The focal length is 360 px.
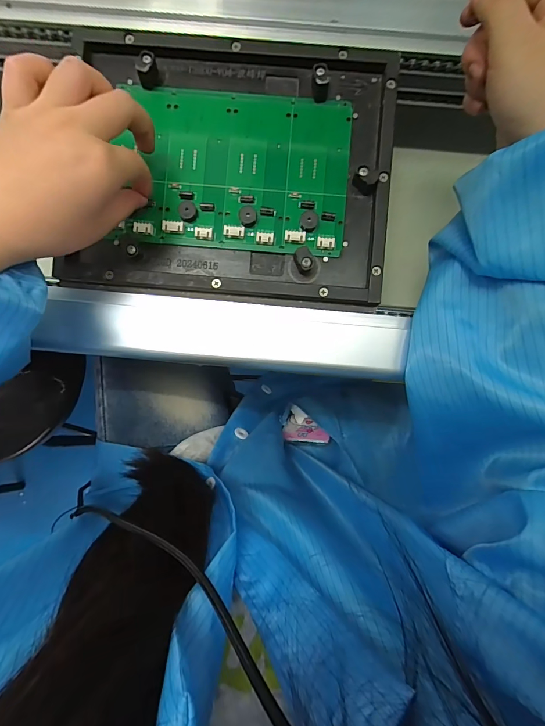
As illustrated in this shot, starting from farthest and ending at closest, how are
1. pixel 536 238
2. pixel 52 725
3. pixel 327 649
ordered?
pixel 536 238 > pixel 327 649 > pixel 52 725

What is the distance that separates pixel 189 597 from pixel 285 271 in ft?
0.718

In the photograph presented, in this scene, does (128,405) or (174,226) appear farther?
(128,405)

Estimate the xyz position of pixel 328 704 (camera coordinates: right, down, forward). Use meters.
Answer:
(0.025, 0.154, 0.161)

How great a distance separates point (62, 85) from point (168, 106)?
97 millimetres

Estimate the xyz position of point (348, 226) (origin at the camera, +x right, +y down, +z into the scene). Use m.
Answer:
(0.058, -0.104, 0.271)

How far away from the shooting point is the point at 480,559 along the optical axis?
0.711 ft

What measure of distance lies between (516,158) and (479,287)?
80mm

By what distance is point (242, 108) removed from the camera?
0.275m

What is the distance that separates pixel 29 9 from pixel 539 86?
363 mm

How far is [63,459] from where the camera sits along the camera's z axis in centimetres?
116.7

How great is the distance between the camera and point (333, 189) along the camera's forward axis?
0.272 m

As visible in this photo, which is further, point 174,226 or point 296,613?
point 174,226

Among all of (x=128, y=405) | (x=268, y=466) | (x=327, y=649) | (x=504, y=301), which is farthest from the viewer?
(x=128, y=405)

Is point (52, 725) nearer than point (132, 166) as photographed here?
Yes

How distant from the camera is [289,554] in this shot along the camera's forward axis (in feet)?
0.869

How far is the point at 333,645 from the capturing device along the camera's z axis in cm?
18.1

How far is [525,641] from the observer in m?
0.181

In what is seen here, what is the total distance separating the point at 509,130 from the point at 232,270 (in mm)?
189

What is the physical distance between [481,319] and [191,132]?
0.830 feet

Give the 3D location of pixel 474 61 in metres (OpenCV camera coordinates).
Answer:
(0.122, -0.182, 0.216)

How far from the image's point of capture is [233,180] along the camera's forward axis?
0.896ft

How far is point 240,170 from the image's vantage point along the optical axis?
0.273 m
